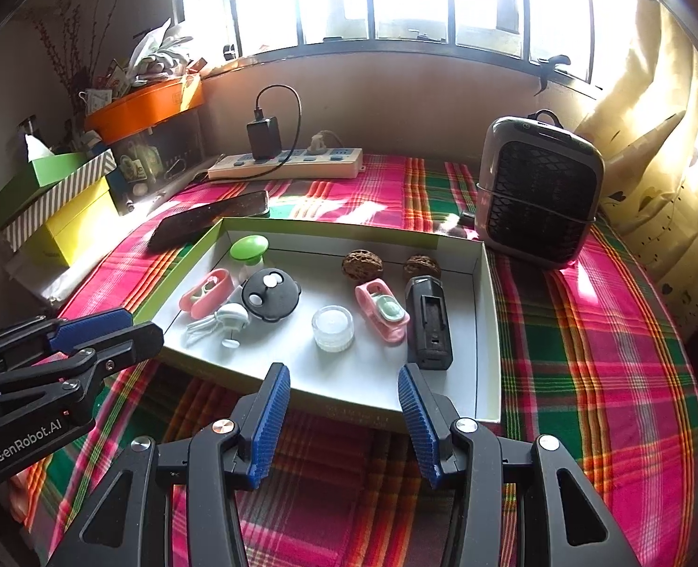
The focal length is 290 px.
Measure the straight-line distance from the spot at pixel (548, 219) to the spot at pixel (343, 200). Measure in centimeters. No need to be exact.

23 cm

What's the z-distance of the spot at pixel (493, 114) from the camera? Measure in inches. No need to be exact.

16 in

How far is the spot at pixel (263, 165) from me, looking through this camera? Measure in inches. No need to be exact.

16 in

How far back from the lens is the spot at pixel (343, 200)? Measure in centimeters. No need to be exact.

35 cm

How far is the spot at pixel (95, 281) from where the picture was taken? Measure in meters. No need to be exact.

0.27 m

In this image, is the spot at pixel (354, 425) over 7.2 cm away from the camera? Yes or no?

yes

